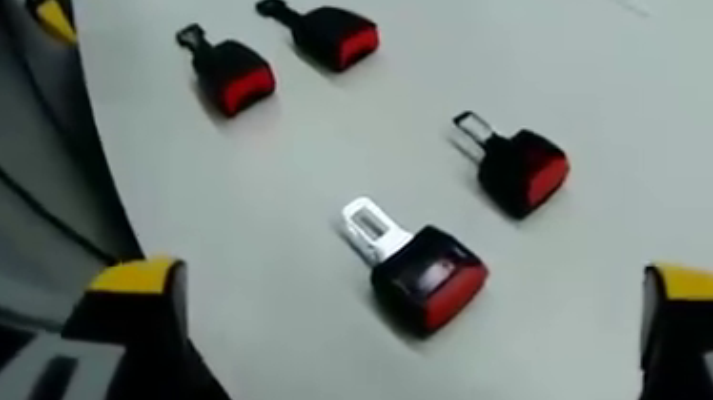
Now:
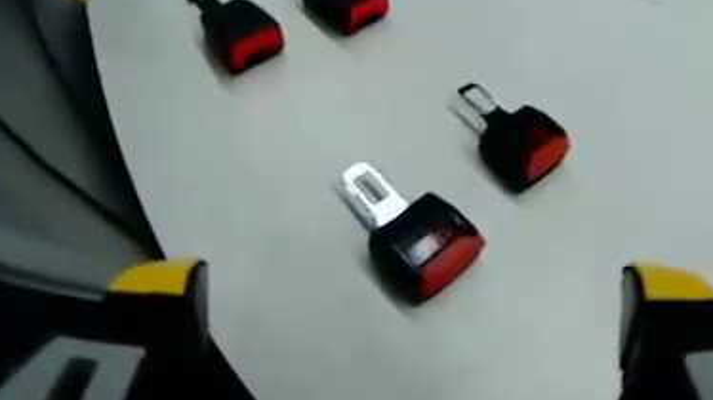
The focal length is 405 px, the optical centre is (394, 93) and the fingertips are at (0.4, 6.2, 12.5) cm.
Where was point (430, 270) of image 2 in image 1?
[434, 303]
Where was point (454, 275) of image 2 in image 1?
[459, 307]
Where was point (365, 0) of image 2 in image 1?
[354, 35]
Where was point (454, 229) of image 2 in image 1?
[457, 261]
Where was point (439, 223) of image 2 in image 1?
[441, 255]
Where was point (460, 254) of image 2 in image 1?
[464, 285]
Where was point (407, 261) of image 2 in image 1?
[410, 296]
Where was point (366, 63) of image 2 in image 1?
[359, 98]
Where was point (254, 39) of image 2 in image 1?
[246, 80]
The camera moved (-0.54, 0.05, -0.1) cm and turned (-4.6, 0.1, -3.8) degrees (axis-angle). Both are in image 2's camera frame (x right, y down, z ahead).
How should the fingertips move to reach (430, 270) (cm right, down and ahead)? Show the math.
In image 1: (434, 303)
Lens distortion: large, but it mostly cancels out here
Without the rotation = (434, 303) rotated by (4.6, -0.1, 3.8) degrees = (419, 265)
Parallax in x = 419 - 430 = -11 px
Pixels from centre = 419 - 394 = 25 px
Depth = (focal length · move right - pixels from centre · move ahead) / parallax = (405 · (-0.54) - 25 · (-0.1)) / (-11) = (-218.7 - (-2.5)) / (-11) = -216.2 / (-11) = 19.7 cm
Right of the camera ≈ 1.9 cm
Down from the camera ≈ 9.2 cm
Offset = (right, down, depth) - fingertips = (1.9, 9.2, 19.7) - (0.4, 6.2, 12.5) = (1.5, 3.0, 7.2) cm
Would the fingertips close on that exact spot? no
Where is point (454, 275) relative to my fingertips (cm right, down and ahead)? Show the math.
In image 1: (459, 307)
Lens distortion: large, but it mostly cancels out here
Without the rotation = (459, 307) rotated by (4.6, -0.1, 3.8) degrees = (443, 271)
Parallax in x = 443 - 454 = -11 px
Pixels from centre = 443 - 394 = 49 px
Depth = (focal length · move right - pixels from centre · move ahead) / parallax = (405 · (-0.54) - 49 · (-0.1)) / (-11) = (-218.7 - (-4.9)) / (-11) = -213.8 / (-11) = 19.4 cm
Right of the camera ≈ 3.2 cm
Down from the camera ≈ 9.5 cm
Offset = (right, down, depth) - fingertips = (3.2, 9.5, 19.4) - (0.4, 6.2, 12.5) = (2.8, 3.3, 6.9) cm
Would the fingertips close on that exact spot? no
